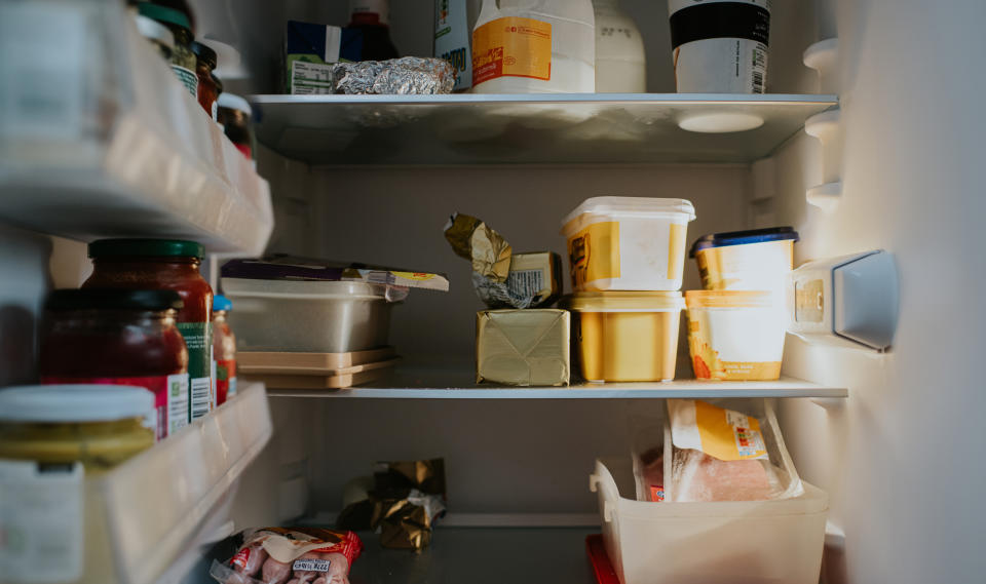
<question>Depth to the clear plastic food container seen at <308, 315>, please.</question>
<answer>811 millimeters from the camera.</answer>
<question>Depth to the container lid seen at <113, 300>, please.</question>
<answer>500 millimeters from the camera.</answer>
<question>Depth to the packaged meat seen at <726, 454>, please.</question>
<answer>841 millimeters from the camera.</answer>
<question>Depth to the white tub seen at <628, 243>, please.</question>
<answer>842 millimeters from the camera.</answer>
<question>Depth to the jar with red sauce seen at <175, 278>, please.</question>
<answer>574 millimeters from the camera.</answer>
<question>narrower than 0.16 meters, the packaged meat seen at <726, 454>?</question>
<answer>yes</answer>
